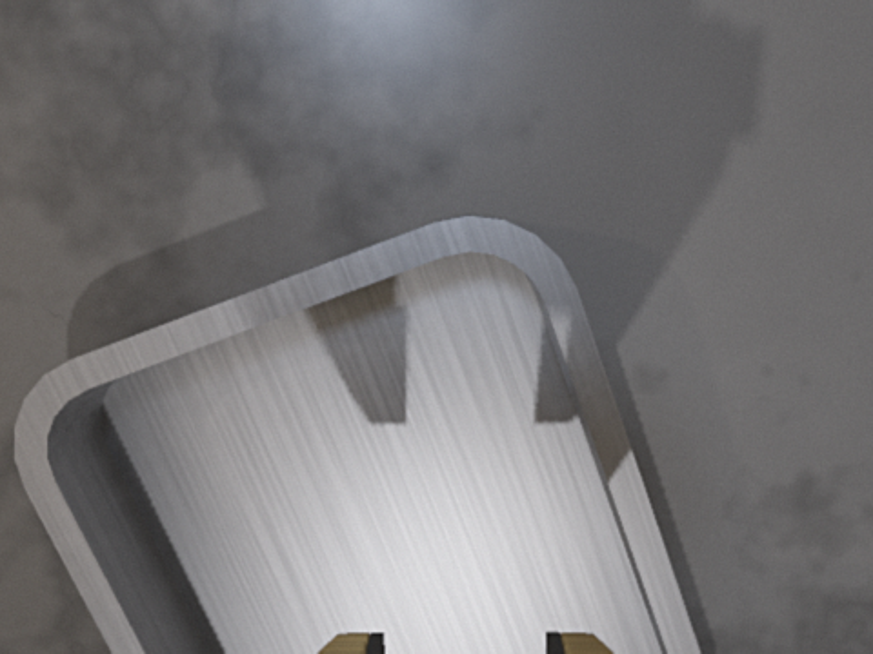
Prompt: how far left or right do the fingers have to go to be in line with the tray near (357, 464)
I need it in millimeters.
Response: left: 23 millimeters

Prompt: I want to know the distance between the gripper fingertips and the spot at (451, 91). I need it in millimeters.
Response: around 101 millimeters

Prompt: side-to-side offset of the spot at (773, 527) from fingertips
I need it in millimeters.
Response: right: 70 millimeters

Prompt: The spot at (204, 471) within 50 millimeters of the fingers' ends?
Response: no

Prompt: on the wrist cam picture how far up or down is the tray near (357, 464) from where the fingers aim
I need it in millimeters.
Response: up: 16 millimeters

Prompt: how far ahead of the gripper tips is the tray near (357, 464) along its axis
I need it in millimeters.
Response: around 37 millimeters

